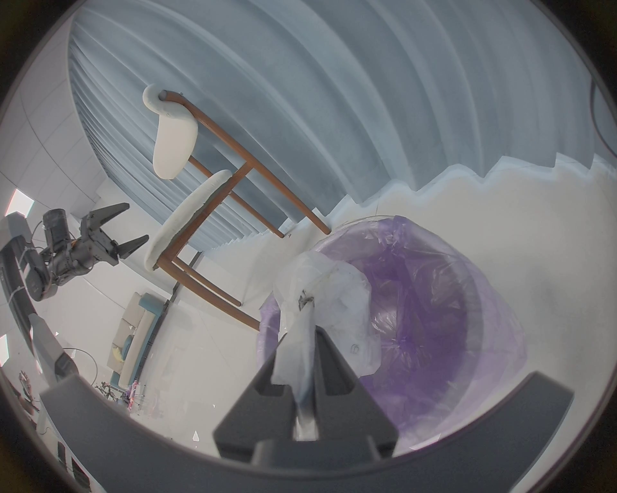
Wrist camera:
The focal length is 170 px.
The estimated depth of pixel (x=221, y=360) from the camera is 24.1 in.
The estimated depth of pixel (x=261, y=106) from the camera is 16.6 in.
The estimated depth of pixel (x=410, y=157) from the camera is 13.8 in.
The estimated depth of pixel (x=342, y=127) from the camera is 15.8 in.
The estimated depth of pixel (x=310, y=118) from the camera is 14.9 in.
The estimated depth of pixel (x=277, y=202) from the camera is 29.4 in.
